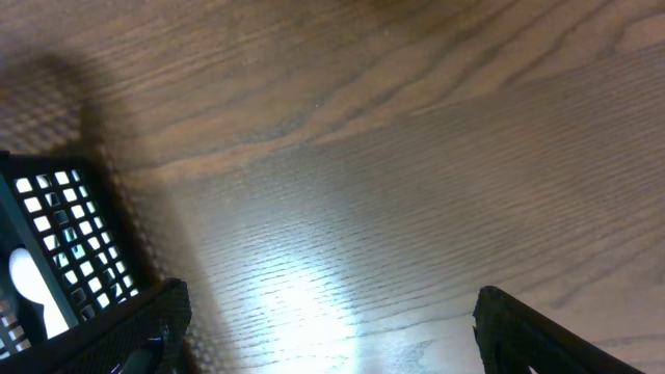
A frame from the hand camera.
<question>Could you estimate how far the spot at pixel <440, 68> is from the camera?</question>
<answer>24.0 cm</answer>
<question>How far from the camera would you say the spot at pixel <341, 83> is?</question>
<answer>24.5 cm</answer>
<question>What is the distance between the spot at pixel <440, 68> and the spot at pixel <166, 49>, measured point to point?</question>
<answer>19.9 cm</answer>
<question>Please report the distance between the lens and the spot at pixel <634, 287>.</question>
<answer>26.1 cm</answer>
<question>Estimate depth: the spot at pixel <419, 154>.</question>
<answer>25.1 cm</answer>
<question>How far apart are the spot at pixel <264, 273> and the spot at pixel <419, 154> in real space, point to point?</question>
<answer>15.4 cm</answer>
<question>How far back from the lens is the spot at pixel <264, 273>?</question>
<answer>27.4 cm</answer>
